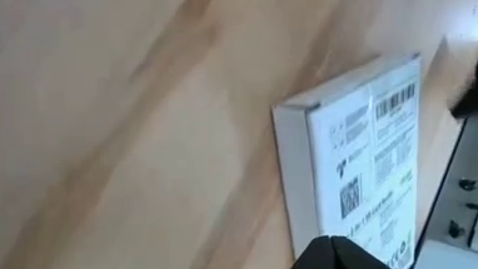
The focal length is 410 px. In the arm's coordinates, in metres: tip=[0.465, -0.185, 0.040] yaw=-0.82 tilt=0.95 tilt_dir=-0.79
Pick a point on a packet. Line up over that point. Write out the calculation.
Packet: pixel (368, 163)
Spot straight below the gripper: (231, 217)
Offset right in the image ≈ 0.057 m
Offset up in the image ≈ 0.007 m
Image right, in the arm's axes = (cos(yaw), sin(yaw)) = (cos(-0.82), sin(-0.82)) = (0.682, -0.731)
Image up, in the arm's axes = (-sin(yaw), cos(yaw)) = (0.731, 0.682)
Move = offset right * image right + offset up * image up = 0.057 * (0.682, -0.731) + 0.007 * (0.731, 0.682) = (0.044, -0.037) m
New position = tip + move = (0.465, -0.185) + (0.044, -0.037) = (0.509, -0.222) m
Distance to move = sqrt(0.044^2 + (-0.037)^2) = 0.057 m
Already lined up (within 0.02 m)? 0.057 >= 0.02, so no
